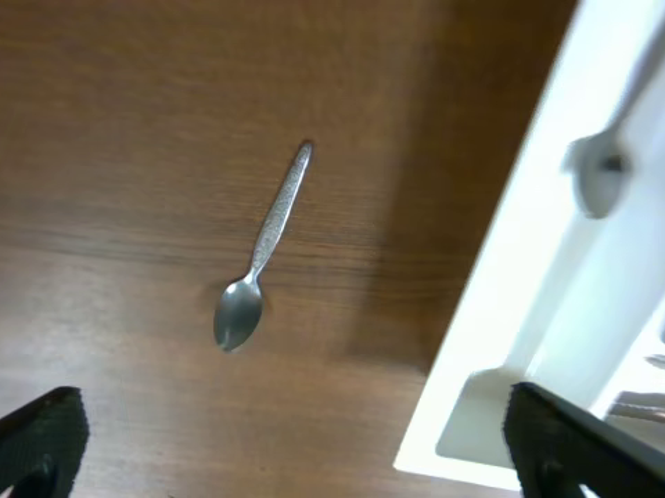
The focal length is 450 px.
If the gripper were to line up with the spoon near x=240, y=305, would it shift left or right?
left

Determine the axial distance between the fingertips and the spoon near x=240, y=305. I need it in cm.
16.6 centimeters

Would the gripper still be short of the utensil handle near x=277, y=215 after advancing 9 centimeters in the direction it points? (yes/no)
yes

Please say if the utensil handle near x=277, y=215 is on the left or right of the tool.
left

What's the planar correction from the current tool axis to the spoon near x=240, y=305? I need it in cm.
left: 3.7 centimeters / down: 8.2 centimeters

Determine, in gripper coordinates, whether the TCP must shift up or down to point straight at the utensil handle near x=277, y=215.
down

